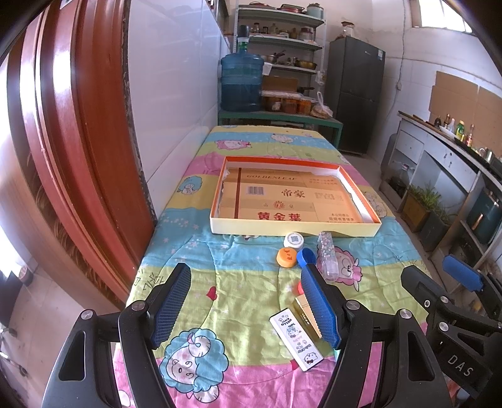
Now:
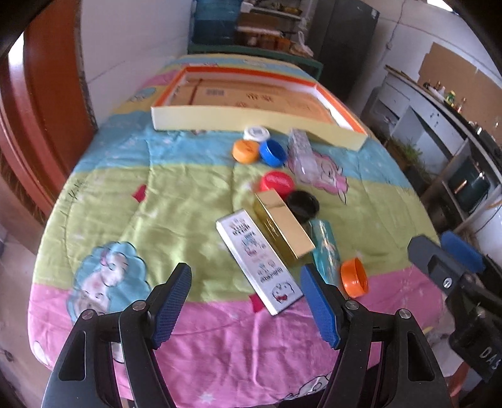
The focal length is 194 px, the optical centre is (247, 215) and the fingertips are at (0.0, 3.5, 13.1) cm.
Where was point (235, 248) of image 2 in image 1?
[282, 333]
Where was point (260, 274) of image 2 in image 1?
[297, 348]
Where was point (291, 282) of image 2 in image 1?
[316, 352]
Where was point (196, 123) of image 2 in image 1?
[245, 230]
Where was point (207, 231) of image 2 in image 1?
[263, 322]
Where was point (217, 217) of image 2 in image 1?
[270, 313]
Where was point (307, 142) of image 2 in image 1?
[331, 244]
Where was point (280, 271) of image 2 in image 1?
[309, 346]
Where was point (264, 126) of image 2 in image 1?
[299, 232]
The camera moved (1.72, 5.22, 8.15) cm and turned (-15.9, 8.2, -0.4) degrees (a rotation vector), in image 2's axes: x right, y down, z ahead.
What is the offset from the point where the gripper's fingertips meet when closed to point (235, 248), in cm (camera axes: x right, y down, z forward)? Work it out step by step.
Same point in image 1: (282, 333)
Lens distortion: too large to triangulate
Estimated depth ≈ 13.1 cm
Right of the camera = (x - centre x) * depth / focal length = (235 - 247) * 13.1 / 194 = -0.8 cm
Down from the camera = (y - centre y) * depth / focal length = (248 - 215) * 13.1 / 194 = 2.2 cm
Offset = (right, down, depth) - fingertips = (-0.8, 2.2, 13.1) - (0.0, 3.5, 13.1) = (-0.8, -1.3, 0.0) cm
Is that point where the fingertips would close? maybe
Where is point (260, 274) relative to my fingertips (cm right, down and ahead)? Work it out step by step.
Same point in image 1: (297, 348)
Lens distortion: too large to triangulate
Estimated depth ≈ 12.3 cm
Right of the camera ≈ 0.9 cm
Down from the camera ≈ 3.9 cm
Offset = (right, down, depth) - fingertips = (0.9, 3.9, 12.3) - (0.0, 3.5, 13.1) = (0.9, 0.4, -0.8) cm
Is that point where the fingertips would close? yes
